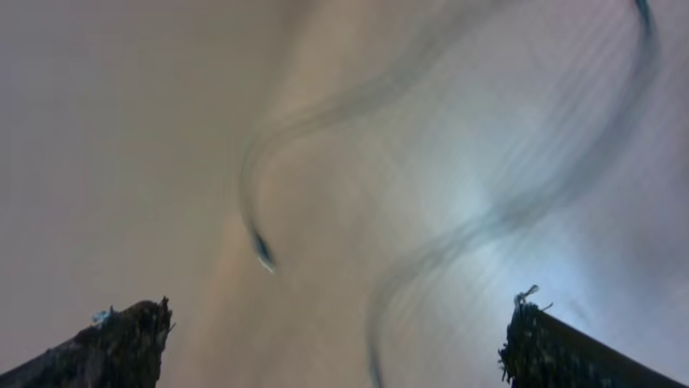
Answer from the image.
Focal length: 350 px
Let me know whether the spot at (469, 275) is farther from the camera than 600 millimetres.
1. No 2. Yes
1

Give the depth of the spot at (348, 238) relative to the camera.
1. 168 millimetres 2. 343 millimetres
2

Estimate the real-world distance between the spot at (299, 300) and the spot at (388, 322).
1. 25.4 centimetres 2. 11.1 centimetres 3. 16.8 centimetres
2

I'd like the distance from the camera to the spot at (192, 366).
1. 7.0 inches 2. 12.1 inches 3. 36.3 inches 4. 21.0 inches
4

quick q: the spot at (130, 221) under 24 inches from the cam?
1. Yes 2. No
1

